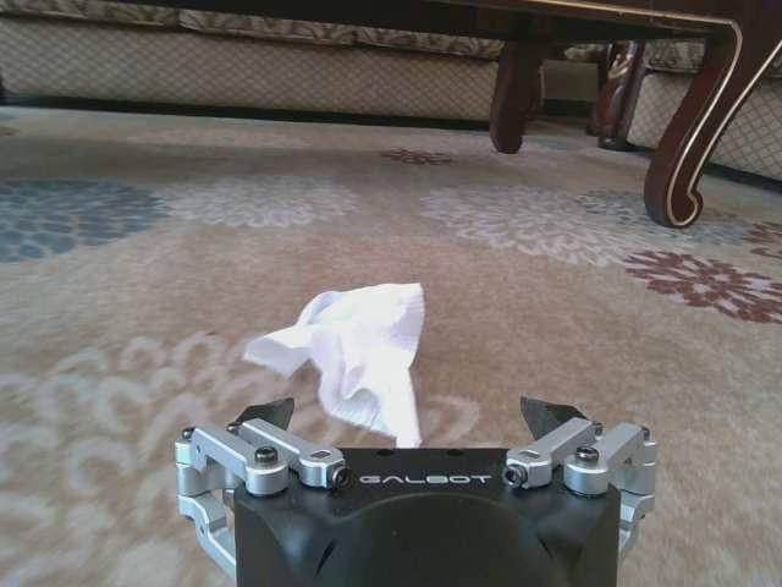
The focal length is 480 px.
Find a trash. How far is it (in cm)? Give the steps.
Pixel: (348, 349)
Edges: (244, 360), (412, 365)
Apparent size = √((412 - 244)² + (365 - 360)²) = 168 px
Actual size ≈ 12.1 cm
Distance from the camera = focal length × actual size / apparent size = 480 × 12.1 / 168 = 34.6 cm
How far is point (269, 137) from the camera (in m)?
1.36
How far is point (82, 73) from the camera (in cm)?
148.6
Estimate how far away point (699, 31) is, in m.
0.70
